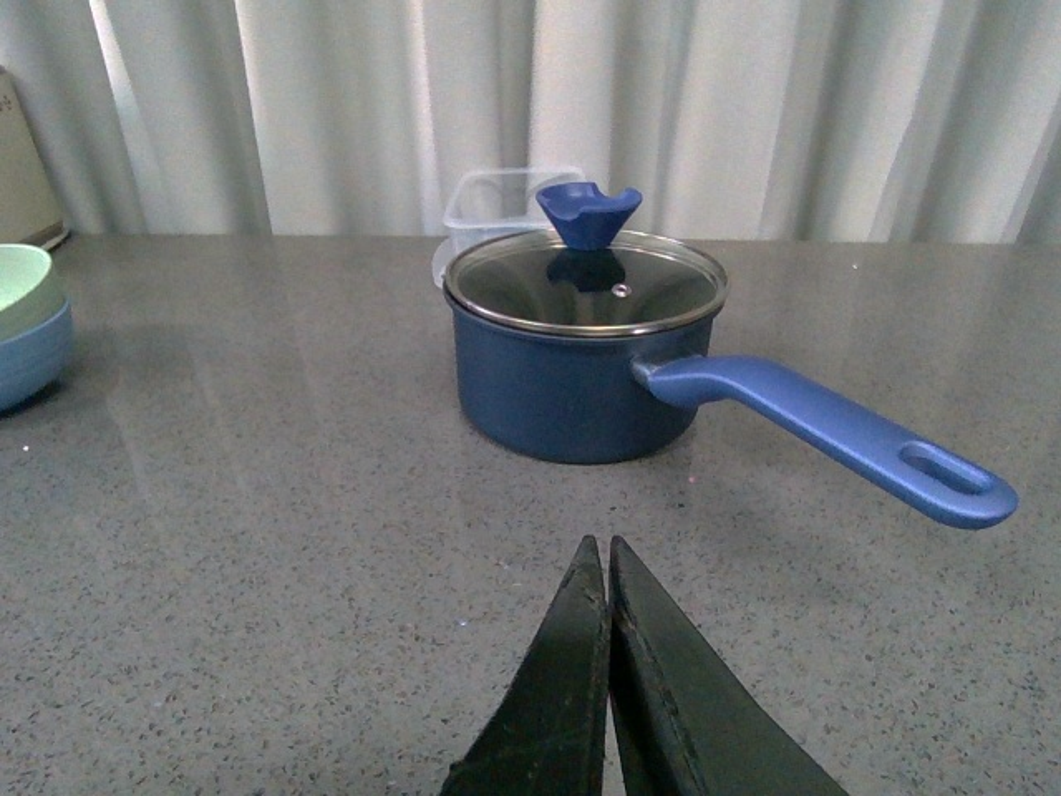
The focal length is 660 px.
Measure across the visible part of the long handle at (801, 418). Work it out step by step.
Physical size ≈ 14.8 cm
Edge pixels: (672, 362), (1013, 510)
Size in pixels = sqrt((1013 - 672)^2 + (510 - 362)^2) = 372 px
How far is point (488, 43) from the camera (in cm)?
67.0
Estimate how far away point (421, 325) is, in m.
0.548
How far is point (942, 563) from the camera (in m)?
0.314
